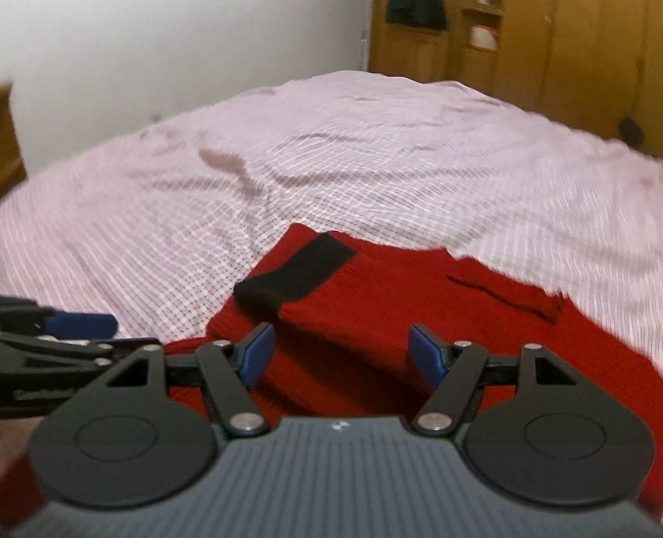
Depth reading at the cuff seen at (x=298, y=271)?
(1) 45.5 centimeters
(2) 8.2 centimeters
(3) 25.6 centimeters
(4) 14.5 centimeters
3
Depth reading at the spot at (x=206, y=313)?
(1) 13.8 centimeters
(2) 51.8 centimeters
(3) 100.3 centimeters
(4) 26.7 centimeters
4
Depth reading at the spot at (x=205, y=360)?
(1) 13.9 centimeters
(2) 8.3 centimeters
2
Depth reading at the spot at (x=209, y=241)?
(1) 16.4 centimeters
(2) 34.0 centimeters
2
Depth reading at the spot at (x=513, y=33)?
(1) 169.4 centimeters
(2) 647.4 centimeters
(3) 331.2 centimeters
1
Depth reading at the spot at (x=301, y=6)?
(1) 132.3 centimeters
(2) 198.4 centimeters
2
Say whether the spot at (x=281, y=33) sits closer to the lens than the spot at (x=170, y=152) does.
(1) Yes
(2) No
2
